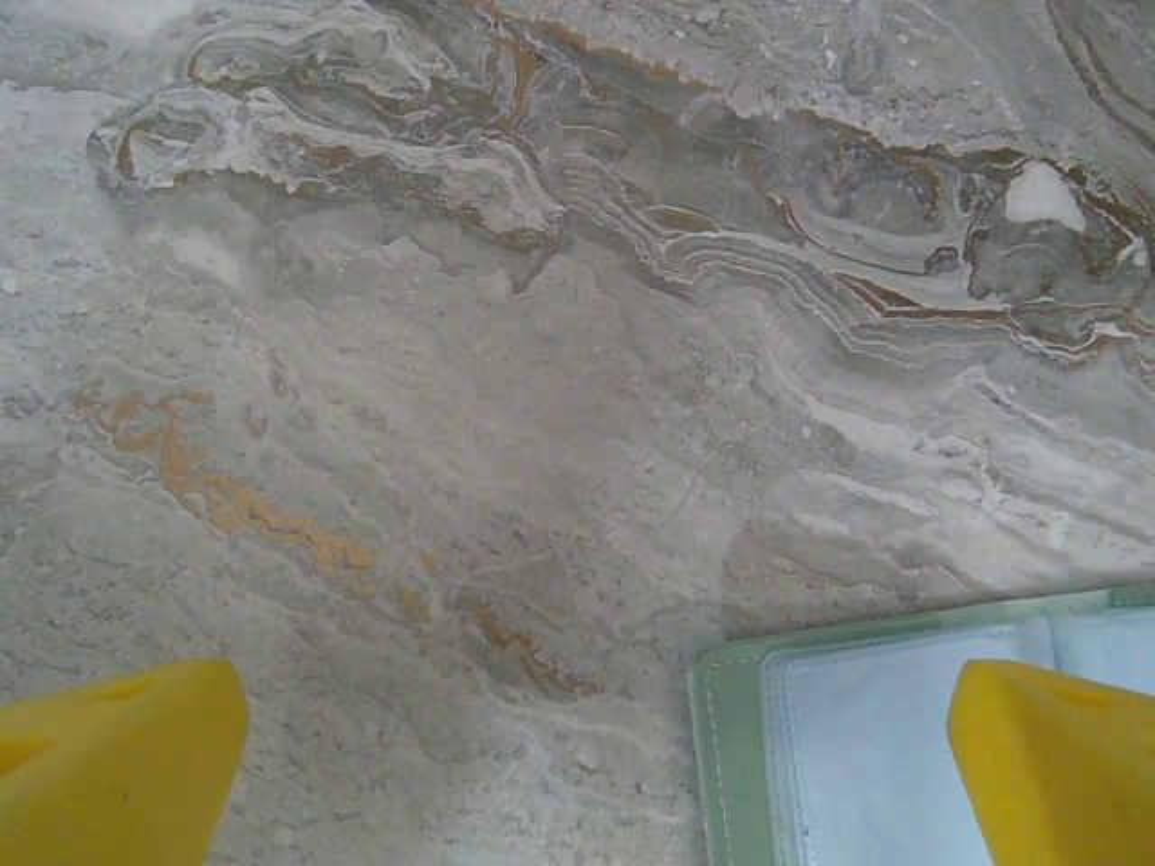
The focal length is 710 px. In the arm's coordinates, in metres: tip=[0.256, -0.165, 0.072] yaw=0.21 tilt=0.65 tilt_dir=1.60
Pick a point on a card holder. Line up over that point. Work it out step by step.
Card holder: pixel (849, 740)
Going straight down, the gripper lands at: (560, 651)
Error right in the picture ~ 0.062 m
Error up in the picture ~ -0.019 m
Picture right, in the arm's axes = (cos(yaw), sin(yaw)) = (cos(0.21), sin(0.21)) = (0.978, 0.208)
Picture up, in the arm's axes = (-sin(yaw), cos(yaw)) = (-0.208, 0.978)
Move = error right * picture right + error up * picture up = 0.062 * (0.978, 0.208) + (-0.019) * (-0.208, 0.978) = (0.065, -0.006) m
Target = tip + move = (0.256, -0.165) + (0.065, -0.006) = (0.321, -0.171) m
Distance to move = sqrt(0.065**2 + (-0.006)**2) = 0.065 m
Lined up before moving (within 0.02 m)? 0.065 >= 0.02, so no
